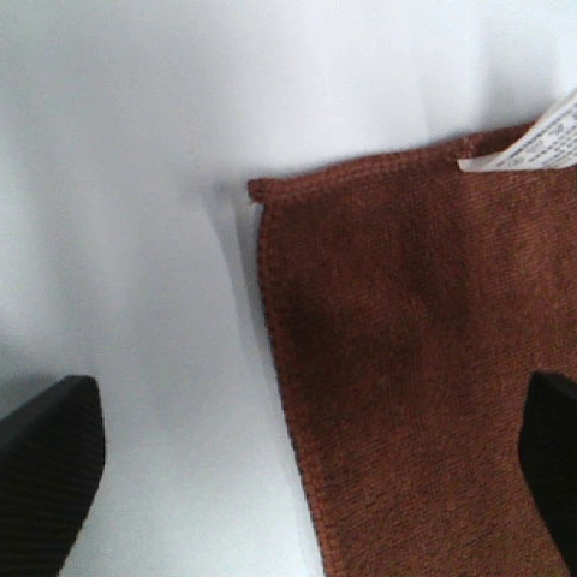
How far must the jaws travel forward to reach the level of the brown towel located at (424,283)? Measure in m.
0.047 metres ahead.
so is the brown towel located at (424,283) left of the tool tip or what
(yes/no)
No.
